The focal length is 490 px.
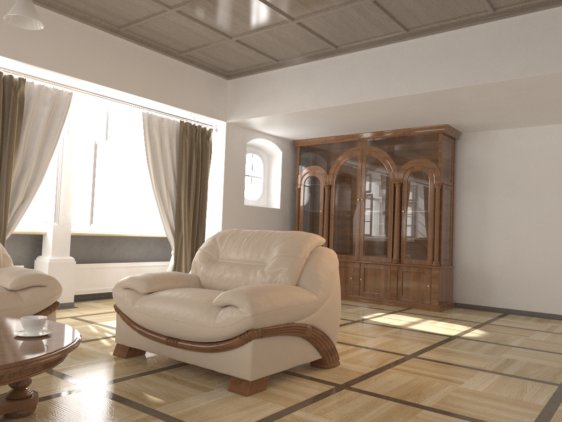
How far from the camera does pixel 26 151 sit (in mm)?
4548

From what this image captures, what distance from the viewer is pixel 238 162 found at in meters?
6.54

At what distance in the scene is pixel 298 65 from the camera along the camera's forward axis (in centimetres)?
569

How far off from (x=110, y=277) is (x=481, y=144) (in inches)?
196

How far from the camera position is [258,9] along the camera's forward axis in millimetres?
4426

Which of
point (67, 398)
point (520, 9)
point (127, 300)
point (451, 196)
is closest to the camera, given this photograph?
point (67, 398)

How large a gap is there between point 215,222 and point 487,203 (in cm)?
350

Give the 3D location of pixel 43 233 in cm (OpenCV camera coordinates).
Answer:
(-249, 24, 511)

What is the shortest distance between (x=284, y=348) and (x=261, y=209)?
419cm

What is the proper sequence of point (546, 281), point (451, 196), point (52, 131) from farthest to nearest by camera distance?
point (451, 196) > point (546, 281) > point (52, 131)

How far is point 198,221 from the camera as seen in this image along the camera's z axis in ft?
20.1

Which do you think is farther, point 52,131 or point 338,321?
point 52,131

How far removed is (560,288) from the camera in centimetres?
567

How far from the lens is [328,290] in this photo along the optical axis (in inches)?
126

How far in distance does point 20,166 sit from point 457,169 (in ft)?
16.9

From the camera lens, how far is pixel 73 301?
5.20 metres

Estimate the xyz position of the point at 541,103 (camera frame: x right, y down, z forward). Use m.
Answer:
(2.66, -1.09, 4.96)

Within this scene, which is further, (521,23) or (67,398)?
(521,23)

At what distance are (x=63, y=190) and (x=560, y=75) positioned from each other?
4878 millimetres

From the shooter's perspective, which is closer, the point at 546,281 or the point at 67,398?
the point at 67,398

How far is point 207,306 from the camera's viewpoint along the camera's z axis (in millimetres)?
2845

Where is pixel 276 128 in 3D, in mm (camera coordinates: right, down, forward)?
(-56, -1119, 6640)

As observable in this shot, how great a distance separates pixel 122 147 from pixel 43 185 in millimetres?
1224
